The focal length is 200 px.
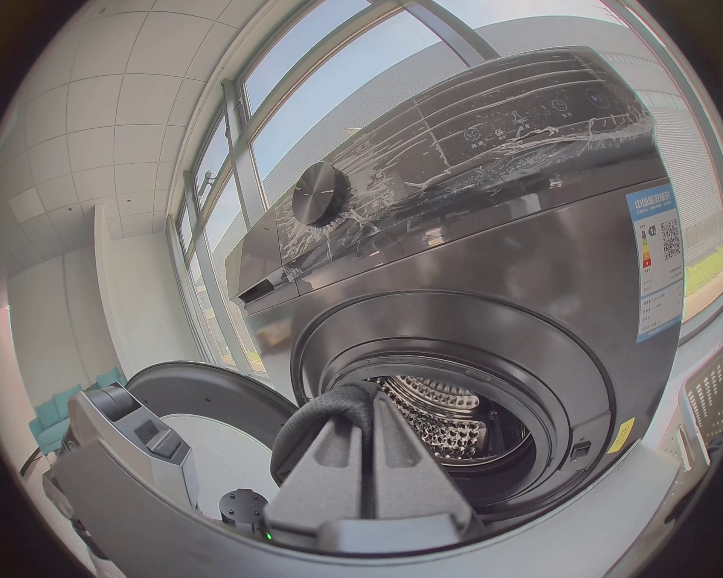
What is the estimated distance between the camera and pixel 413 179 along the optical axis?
4.77 inches

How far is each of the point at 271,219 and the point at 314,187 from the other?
0.327 ft

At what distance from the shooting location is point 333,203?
15.0 cm

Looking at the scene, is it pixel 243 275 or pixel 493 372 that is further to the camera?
pixel 243 275

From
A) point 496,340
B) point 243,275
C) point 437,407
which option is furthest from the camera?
point 437,407

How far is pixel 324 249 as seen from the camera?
17.8 centimetres

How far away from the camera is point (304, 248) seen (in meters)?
0.188

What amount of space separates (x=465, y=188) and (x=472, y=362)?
136mm

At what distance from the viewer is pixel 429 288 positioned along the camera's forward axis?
0.143 m

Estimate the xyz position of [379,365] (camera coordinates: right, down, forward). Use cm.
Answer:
(1.8, 8.0, 19.5)

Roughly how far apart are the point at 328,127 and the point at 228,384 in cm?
125.4

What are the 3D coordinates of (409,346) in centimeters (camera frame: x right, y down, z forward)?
(4.5, 5.5, 17.9)

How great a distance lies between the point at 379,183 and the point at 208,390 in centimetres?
35.6

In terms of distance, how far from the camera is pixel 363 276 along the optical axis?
0.555 feet

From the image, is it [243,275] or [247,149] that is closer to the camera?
[243,275]

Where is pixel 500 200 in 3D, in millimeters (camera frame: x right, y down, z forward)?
(86, -56, 100)

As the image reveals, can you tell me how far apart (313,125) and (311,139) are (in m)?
0.090

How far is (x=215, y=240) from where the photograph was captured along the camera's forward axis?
196.9cm

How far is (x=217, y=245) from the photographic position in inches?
77.25

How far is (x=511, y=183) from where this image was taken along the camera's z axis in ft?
0.303

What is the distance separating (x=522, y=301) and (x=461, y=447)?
0.526 meters

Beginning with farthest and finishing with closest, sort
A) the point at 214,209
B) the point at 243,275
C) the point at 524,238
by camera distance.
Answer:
the point at 214,209, the point at 243,275, the point at 524,238

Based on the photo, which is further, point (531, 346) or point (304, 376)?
point (304, 376)
